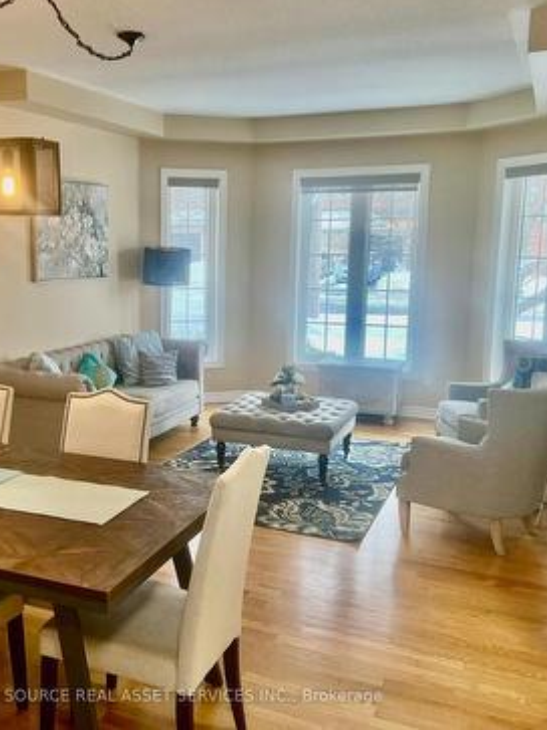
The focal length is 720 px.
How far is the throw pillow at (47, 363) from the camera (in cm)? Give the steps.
Edge pixels: (28, 362), (61, 368)
True span ≈ 24.6 cm
Apparent span = √((61 − 28)² + (368 − 362)²) = 34 px
Distance from the camera = focal length × true span / apparent span = 720 × 24.6 / 34 = 520.9 cm
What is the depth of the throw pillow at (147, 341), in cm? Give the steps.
Edge pixels: (133, 342), (162, 342)
True span ≈ 26.4 cm
Apparent span = 162 − 133 = 29 px
Distance from the camera = focal length × true span / apparent span = 720 × 26.4 / 29 = 655.4 cm
